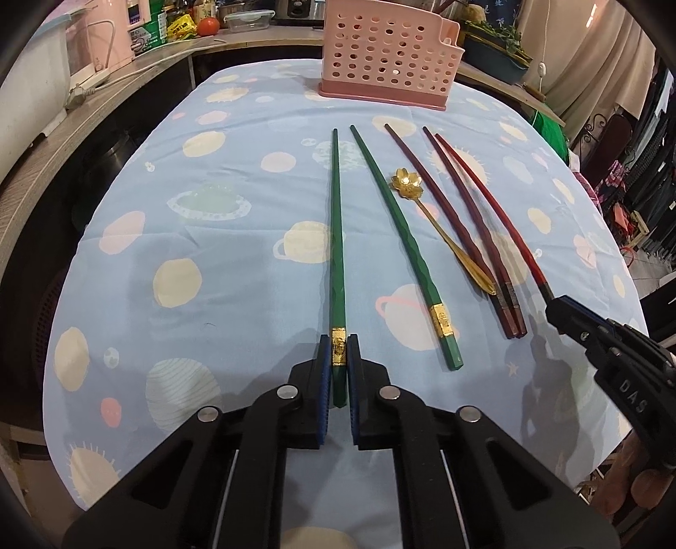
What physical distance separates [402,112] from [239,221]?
0.799ft

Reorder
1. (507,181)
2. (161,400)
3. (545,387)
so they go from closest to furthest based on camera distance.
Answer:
1. (161,400)
2. (545,387)
3. (507,181)

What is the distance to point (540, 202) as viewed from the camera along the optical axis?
22.1 cm

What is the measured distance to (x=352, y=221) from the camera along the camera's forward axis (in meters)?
0.17

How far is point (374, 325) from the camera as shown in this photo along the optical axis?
0.460 ft

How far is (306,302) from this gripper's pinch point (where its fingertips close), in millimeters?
28

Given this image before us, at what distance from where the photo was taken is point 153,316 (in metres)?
0.13

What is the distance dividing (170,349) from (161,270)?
5.4 centimetres

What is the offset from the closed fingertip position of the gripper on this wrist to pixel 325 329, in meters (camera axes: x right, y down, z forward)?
(-0.007, -0.005, 0.006)

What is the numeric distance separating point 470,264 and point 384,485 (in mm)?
147

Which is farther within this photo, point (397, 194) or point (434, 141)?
point (434, 141)

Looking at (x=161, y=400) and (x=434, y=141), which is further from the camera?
(x=434, y=141)

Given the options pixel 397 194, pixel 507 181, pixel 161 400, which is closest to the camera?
pixel 161 400

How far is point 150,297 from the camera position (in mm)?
131

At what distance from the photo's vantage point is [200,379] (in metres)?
0.11

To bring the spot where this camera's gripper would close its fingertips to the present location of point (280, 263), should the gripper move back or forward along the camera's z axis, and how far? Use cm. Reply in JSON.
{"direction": "forward", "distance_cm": 2.2}

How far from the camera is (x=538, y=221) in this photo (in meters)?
0.20

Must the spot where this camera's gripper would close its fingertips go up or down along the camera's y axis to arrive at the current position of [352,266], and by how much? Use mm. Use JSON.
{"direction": "up", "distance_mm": 39}

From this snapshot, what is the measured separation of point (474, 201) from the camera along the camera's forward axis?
20.0 cm

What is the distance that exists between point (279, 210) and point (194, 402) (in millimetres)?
133

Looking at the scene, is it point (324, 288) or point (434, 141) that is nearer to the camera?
point (324, 288)

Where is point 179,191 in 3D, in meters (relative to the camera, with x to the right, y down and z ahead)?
(-0.130, -0.067, 0.175)

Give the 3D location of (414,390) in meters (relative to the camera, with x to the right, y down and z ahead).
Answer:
(0.040, 0.062, 0.124)

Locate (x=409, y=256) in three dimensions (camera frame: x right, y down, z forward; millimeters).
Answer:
(46, -11, 165)

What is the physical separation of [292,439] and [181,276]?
12.5 cm

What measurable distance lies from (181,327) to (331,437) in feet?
0.33

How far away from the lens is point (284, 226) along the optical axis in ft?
0.55
